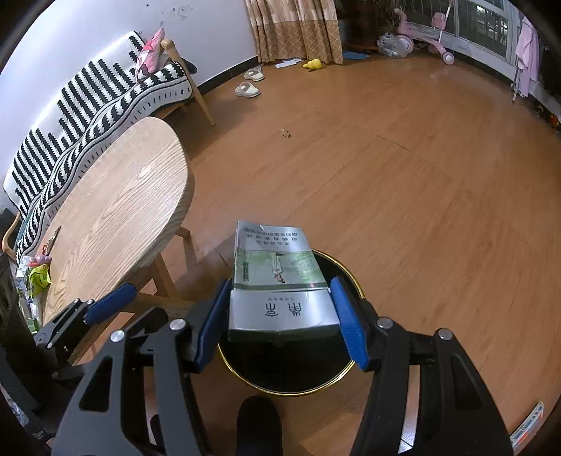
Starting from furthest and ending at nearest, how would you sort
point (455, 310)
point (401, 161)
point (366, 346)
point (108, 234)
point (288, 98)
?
point (288, 98) → point (401, 161) → point (455, 310) → point (108, 234) → point (366, 346)

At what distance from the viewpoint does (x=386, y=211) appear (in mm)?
617

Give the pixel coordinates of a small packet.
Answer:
(526, 424)

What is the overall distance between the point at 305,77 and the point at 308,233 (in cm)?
124.9

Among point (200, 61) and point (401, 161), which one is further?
point (200, 61)

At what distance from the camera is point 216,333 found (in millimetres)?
81

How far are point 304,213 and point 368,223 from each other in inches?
8.13

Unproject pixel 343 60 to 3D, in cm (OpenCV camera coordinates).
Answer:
(51.5, -140.3, 132.1)

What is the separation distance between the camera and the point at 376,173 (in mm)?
699

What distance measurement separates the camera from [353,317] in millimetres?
82

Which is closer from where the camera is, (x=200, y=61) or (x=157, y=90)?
(x=157, y=90)

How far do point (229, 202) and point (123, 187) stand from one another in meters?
0.526

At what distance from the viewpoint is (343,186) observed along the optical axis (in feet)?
2.305

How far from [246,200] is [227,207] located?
7.7cm

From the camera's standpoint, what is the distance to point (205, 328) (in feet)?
0.242

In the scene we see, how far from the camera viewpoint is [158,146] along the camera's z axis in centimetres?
30.1

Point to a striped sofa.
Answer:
(88, 116)

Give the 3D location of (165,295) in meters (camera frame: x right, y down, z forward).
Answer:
(-0.245, 0.138, 0.392)

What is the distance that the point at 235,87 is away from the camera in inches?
57.04
